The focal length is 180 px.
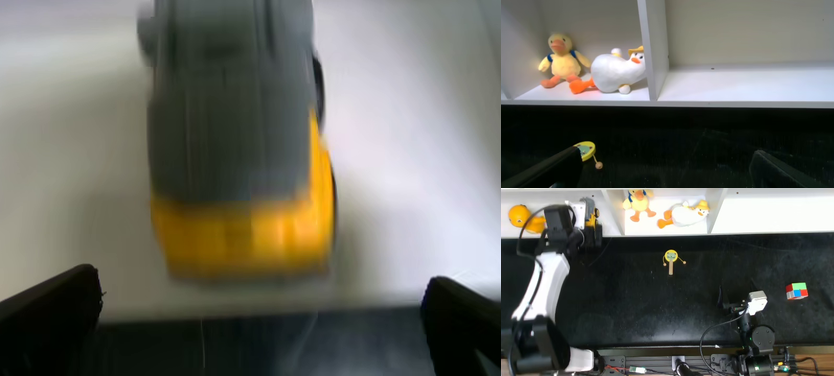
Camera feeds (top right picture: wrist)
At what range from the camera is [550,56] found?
16.65 inches

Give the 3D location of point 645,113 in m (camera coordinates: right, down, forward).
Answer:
(-0.056, 0.049, 0.447)

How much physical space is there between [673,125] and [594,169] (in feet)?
0.58

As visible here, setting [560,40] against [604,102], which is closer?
[604,102]

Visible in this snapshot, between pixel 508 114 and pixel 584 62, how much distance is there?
0.30 meters

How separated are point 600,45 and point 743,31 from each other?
34.9 cm

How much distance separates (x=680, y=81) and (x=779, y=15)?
0.27 m

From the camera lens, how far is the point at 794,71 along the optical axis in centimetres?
38.7

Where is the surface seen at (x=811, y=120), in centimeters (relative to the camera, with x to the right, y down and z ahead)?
(29.9, 5.5, 36.8)

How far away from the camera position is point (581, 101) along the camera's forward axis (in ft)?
1.12

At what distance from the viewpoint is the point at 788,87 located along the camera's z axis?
32.3 centimetres

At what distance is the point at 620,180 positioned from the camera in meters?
0.28

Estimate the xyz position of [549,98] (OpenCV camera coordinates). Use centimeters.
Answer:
(-24.3, 0.9, 36.0)

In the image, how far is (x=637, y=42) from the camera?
437 mm

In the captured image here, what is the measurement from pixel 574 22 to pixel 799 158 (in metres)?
0.55

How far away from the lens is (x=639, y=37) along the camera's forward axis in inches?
17.01

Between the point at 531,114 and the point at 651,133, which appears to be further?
the point at 531,114

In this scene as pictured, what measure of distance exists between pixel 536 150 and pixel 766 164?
436 mm

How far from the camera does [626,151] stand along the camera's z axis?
337 millimetres

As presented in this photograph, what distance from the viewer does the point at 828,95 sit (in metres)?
0.29

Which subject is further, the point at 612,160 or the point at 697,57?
the point at 697,57

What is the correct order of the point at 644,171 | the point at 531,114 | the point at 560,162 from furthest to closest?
the point at 531,114 > the point at 644,171 > the point at 560,162

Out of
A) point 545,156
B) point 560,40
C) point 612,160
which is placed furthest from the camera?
point 560,40
